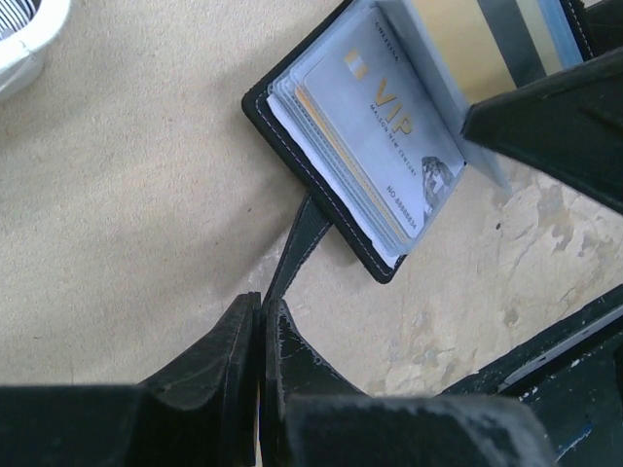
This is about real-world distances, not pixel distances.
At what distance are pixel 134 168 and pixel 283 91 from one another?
63mm

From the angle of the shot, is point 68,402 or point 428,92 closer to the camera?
point 68,402

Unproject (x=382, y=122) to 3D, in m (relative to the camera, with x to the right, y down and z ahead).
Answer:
(0.027, -0.044, 0.167)

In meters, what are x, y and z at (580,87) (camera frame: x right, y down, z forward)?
(0.082, -0.045, 0.132)

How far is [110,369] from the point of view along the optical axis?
0.529 feet

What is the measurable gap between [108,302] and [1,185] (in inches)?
2.18

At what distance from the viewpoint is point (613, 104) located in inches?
5.06

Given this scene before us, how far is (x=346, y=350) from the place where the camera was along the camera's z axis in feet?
0.708

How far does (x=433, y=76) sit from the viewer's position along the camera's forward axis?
16.5 centimetres

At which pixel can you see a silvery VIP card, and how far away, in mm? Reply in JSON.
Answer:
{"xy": [383, 118], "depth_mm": 167}

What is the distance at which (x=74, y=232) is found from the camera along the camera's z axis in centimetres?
14.8

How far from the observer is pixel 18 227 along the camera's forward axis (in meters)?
0.139

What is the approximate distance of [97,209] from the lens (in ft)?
0.493

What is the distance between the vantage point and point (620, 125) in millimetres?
129

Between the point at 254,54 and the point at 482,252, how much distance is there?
17.0 centimetres

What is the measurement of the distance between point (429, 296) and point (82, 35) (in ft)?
0.666

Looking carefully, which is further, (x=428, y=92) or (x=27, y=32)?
(x=428, y=92)

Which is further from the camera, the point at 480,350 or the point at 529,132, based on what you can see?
the point at 480,350
